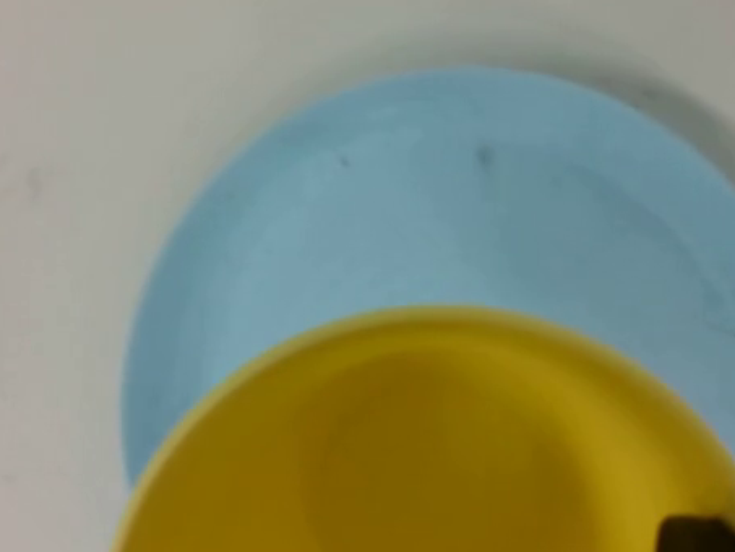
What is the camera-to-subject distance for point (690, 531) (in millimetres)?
108

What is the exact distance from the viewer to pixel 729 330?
26.6 cm

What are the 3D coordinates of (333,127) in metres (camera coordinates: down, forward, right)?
(-0.042, 0.278, -0.010)

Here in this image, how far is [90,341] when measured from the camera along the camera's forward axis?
28.3 cm

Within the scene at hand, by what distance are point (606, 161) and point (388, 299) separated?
70 millimetres

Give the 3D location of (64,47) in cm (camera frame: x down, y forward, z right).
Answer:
(-6.8, 29.6, -9.1)

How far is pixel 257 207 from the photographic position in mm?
280

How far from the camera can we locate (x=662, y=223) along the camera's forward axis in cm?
27.0

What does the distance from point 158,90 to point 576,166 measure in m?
0.12

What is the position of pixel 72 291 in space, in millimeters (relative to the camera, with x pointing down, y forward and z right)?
(5, 285, -86)

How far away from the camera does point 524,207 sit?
10.75 inches

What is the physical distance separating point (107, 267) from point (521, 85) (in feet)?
0.42

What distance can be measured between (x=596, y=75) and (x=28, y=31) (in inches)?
6.59

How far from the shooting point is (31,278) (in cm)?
28.7

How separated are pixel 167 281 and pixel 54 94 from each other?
6.9 cm

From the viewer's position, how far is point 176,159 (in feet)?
0.94

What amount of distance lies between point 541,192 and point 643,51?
0.05m

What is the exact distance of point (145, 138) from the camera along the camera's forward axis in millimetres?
290
